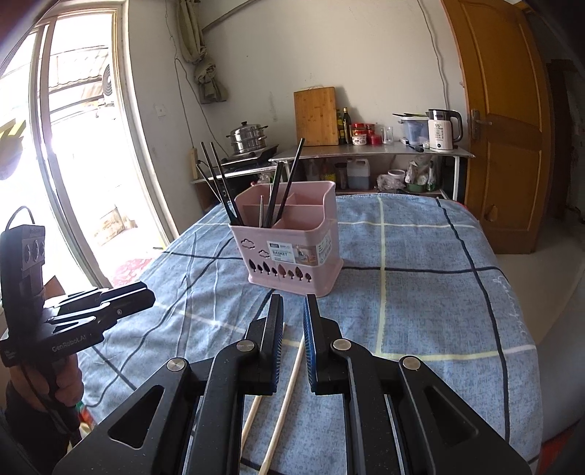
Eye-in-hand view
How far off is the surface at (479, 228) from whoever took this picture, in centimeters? around 37.8 centimeters
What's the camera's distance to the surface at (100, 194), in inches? around 109.0 inches
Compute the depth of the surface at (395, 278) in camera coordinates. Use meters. around 0.312 meters
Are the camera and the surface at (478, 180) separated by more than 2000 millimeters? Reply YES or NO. NO
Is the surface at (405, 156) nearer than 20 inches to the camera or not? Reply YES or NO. NO
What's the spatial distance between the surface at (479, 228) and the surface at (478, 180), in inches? around 39.5 inches
